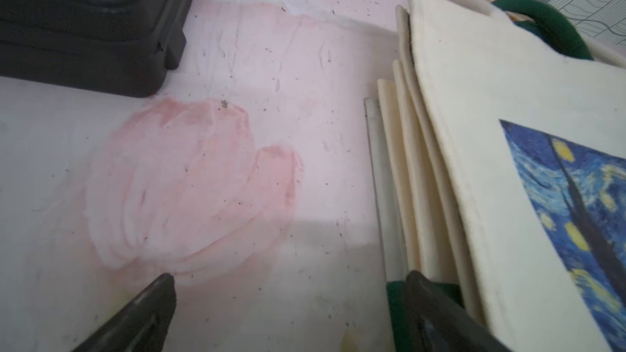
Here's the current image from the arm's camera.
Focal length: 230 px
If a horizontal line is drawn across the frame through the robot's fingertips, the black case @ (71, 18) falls above it.
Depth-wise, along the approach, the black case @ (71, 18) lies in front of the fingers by 4.7 cm.
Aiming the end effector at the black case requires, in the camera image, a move up.
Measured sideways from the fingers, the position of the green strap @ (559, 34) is 29.9 cm to the right.
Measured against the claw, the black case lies left.
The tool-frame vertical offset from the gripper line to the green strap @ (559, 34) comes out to 8.2 cm up.
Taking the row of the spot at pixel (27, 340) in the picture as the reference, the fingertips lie above it.
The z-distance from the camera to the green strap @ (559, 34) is 25.9 cm.
